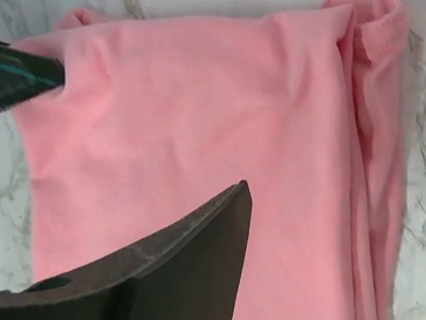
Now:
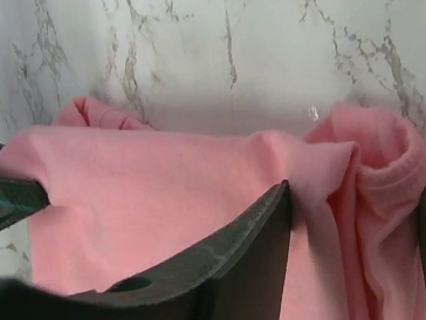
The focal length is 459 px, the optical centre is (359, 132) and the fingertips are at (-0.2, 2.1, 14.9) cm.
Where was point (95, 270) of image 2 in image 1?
[99, 159]
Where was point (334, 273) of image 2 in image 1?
[337, 107]
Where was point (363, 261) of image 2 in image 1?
[357, 103]
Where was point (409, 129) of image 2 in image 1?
out of view
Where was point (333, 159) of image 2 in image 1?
[337, 16]
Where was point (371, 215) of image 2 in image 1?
[365, 62]
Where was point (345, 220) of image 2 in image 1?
[346, 65]
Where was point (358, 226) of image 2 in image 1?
[354, 73]
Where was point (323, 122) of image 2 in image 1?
[324, 0]
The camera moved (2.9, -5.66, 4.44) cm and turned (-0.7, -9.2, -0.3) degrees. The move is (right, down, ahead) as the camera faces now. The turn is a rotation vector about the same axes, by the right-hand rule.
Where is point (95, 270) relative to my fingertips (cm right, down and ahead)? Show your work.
In image 1: (99, 159)
Lens distortion: small
With the camera's turn undone = (99, 159) rotated by (0.7, 9.2, 0.3) degrees = (189, 151)
Shift in y = 151 − 270 = -119 px
Pixels from centre = 151 − 132 = 19 px
Depth = (focal length × move down − pixels from centre × move ahead) ÷ shift = (459 × (-5.66) − 19 × 4.44) ÷ (-119) = (-2597.94 − 84.36) ÷ (-119) = -2682.3 ÷ (-119) = 22.5 cm
Right of the camera ≈ -13.1 cm
Down from the camera ≈ 6.8 cm
From the fingertips = (right, down, depth) − fingertips = (-13.1, 6.8, 22.5) − (-0.2, 2.1, 14.9) = (-12.9, 4.7, 7.6) cm
Between the fingers? no
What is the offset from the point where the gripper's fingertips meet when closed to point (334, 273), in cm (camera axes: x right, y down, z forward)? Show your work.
In image 1: (337, 107)
Lens distortion: small
With the camera's turn undone = (337, 107) rotated by (0.7, 9.2, 0.3) degrees = (411, 101)
Shift in y = 101 − 273 = -172 px
Pixels from centre = 101 − 132 = -31 px
Depth = (focal length × move down − pixels from centre × move ahead) ÷ shift = (459 × (-5.66) − (-31) × 4.44) ÷ (-172) = (-2597.94 − (-137.64)) ÷ (-172) = -2460.3 ÷ (-172) = 14.3 cm
Right of the camera = (x − centre x) × depth ÷ focal length = (334 − 359) × 14.3 ÷ 459 = -0.8 cm
Down from the camera = (y − centre y) × depth ÷ focal length = (273 − 132) × 14.3 ÷ 459 = 4.4 cm
From the fingertips = (right, down, depth) − fingertips = (-0.8, 4.4, 14.3) − (-0.2, 2.1, 14.9) = (-0.6, 2.3, -0.6) cm
Between the fingers? maybe
